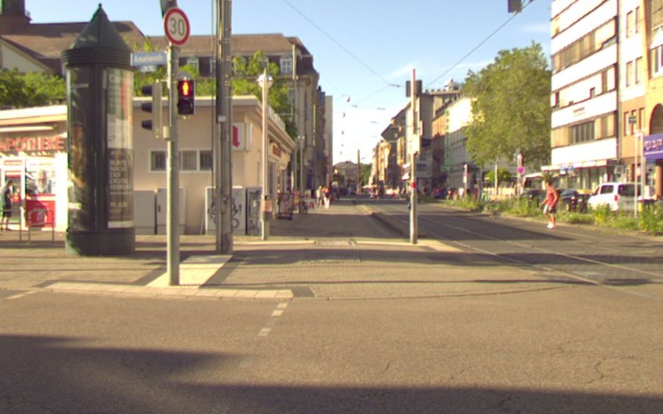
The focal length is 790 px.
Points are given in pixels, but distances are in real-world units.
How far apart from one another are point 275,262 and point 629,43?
4698cm

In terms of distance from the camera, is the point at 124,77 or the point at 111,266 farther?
the point at 124,77

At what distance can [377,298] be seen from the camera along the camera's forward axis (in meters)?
10.2

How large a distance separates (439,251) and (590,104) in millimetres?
50197

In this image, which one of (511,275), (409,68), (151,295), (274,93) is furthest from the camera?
(274,93)

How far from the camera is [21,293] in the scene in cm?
1124

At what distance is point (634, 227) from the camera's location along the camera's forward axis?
24278 millimetres

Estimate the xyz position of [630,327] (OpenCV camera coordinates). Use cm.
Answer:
(285, 112, 788)

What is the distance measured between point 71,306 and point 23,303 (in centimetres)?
97

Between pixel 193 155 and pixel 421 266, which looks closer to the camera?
pixel 421 266

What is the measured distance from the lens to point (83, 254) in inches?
645

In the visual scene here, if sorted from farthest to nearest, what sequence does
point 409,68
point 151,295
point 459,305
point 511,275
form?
point 409,68 > point 511,275 > point 151,295 > point 459,305

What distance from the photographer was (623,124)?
2229 inches

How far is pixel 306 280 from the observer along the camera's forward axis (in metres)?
12.1

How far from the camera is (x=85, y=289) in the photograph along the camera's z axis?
11.6 meters

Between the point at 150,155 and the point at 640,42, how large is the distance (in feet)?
128

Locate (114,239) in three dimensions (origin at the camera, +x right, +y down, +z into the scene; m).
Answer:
(-4.73, 0.70, 16.92)

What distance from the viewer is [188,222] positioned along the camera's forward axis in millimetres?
23509

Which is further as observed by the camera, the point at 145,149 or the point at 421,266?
the point at 145,149

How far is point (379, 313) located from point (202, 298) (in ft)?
9.18

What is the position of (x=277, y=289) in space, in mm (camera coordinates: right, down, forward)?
(-779, 1143, 11266)

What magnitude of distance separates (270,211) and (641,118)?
131ft

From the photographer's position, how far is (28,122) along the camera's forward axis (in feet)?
85.5
